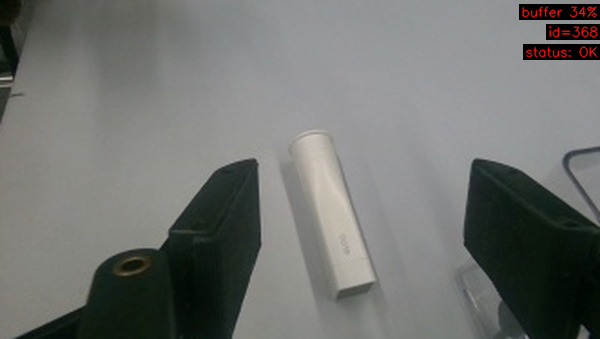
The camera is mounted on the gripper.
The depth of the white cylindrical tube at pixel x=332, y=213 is 20 centimetres.
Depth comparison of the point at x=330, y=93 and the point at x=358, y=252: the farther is the point at x=330, y=93.
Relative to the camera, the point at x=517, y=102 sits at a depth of 28 centimetres.
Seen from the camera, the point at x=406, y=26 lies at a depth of 32 centimetres.
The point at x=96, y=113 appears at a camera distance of 26 centimetres.
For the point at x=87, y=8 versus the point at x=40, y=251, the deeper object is the point at x=87, y=8.
